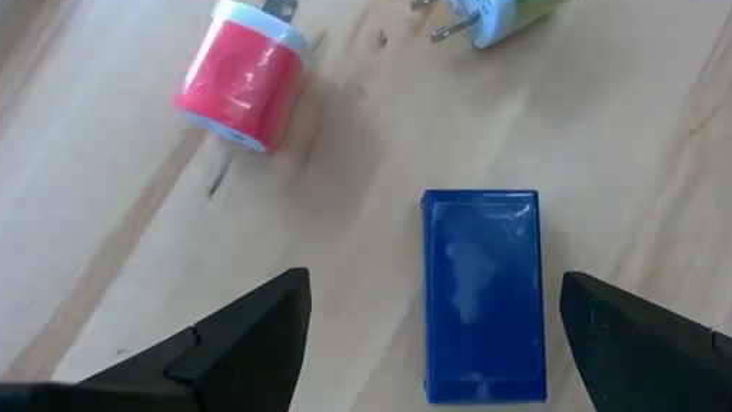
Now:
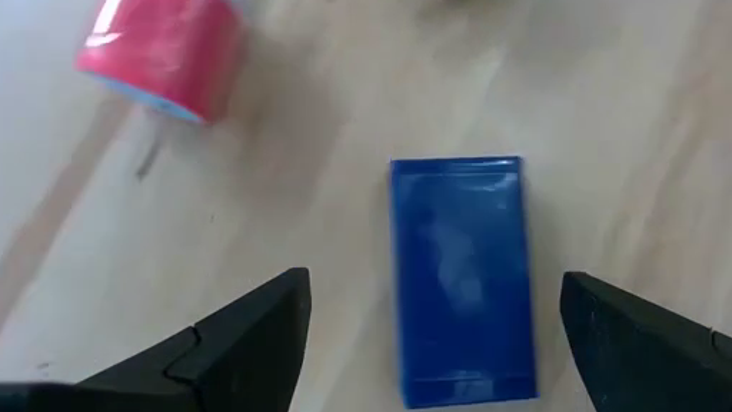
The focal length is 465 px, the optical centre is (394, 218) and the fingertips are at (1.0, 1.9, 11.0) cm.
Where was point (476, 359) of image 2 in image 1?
[492, 364]
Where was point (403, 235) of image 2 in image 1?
[433, 254]
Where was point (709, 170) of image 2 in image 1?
[709, 206]
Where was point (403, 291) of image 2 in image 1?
[430, 302]
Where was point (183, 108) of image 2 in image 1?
[252, 139]
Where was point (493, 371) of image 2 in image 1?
[506, 375]
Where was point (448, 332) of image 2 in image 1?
[470, 338]
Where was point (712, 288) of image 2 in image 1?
[712, 309]
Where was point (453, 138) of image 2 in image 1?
[477, 171]
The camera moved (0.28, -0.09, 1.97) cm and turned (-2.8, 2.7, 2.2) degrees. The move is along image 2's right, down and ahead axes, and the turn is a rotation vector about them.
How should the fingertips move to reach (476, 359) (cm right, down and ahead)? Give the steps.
Same point in image 1: (492, 364)
Lens distortion: small
With the camera's turn undone = (492, 364) rotated by (2.8, -2.7, -2.2) degrees = (473, 335)
Disparity in y = 335 - 359 = -24 px
Pixels from centre = 335 - 218 = 117 px
Depth = (focal length * move down - pixels from centre * move ahead) / disparity = (465 * (-0.09) - 117 * 1.97) / (-24) = (-41.85 - 230.49) / (-24) = -272.34 / (-24) = 11.3 cm
Right of the camera = (x - centre x) * depth / focal length = (476 - 394) * 11.3 / 465 = 2.0 cm
Down from the camera = (y - centre y) * depth / focal length = (359 - 218) * 11.3 / 465 = 3.4 cm
Offset = (right, down, depth) - fingertips = (2.0, 3.4, 11.3) - (1.0, 1.9, 11.0) = (1.0, 1.5, 0.3) cm
Would the fingertips close on that exact spot? maybe
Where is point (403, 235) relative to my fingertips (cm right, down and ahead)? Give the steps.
Same point in image 1: (433, 254)
Lens distortion: small
With the camera's turn undone = (433, 254) rotated by (2.8, -2.7, -2.2) degrees = (412, 230)
Disparity in x = 412 - 403 = 9 px, too small to triangulate
Estimated depth: about 11.5 cm
Right of the camera = (x - centre x) * depth / focal length = (403 - 394) * 11.5 / 465 = 0.2 cm
Down from the camera = (y - centre y) * depth / focal length = (235 - 218) * 11.5 / 465 = 0.4 cm
Offset = (right, down, depth) - fingertips = (0.2, 0.4, 11.5) - (1.0, 1.9, 11.0) = (-0.8, -1.5, 0.5) cm
Would the fingertips close on that exact spot? maybe
